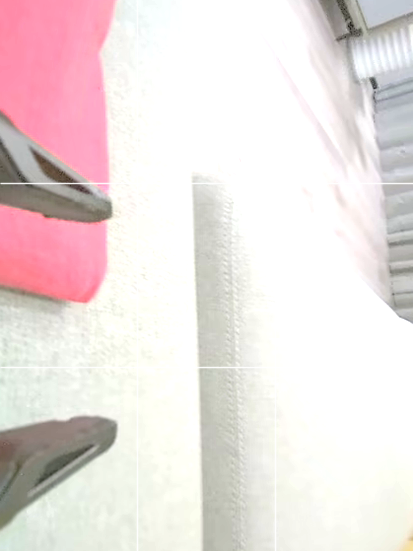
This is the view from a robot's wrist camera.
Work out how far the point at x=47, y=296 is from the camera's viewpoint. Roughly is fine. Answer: 18 cm
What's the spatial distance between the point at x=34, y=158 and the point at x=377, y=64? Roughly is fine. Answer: 344 cm
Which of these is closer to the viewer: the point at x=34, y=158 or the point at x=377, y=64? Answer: The point at x=34, y=158
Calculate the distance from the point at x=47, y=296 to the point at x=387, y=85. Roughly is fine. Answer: 413 cm
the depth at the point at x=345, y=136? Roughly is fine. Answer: 277 cm
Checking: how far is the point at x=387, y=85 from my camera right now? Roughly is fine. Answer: 383 cm
